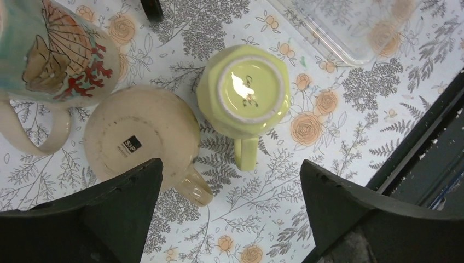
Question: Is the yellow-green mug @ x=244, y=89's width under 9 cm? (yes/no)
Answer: yes

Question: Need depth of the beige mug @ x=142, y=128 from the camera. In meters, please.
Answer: Roughly 0.180 m from the viewpoint.

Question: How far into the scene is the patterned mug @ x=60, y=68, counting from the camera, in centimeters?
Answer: Its depth is about 16.8 cm.

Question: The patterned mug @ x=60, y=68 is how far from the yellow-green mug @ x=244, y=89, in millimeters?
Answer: Roughly 133 mm in a straight line.

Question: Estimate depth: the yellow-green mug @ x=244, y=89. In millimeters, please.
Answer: 166 mm from the camera.

